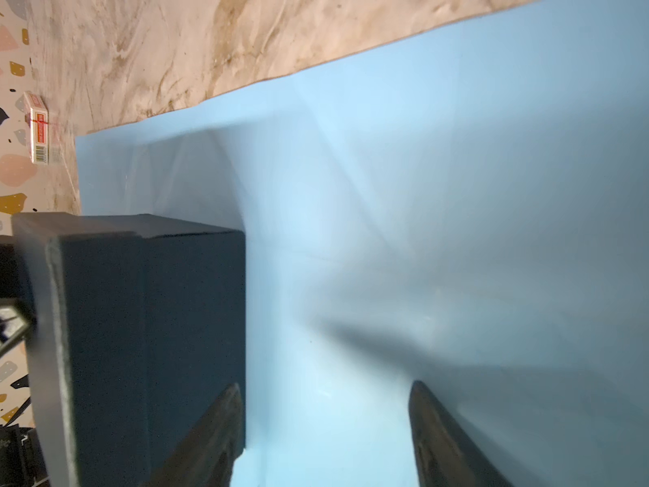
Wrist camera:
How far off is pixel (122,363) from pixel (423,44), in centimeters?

Best guess: 14.9 cm.

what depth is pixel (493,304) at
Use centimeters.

Somewhere near 7.8 cm.

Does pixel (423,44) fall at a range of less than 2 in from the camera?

nope

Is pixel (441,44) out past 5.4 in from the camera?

nope

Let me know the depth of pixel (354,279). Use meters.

Roughly 0.107 m.

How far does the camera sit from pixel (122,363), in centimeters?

Roughly 10.6 cm from the viewpoint.

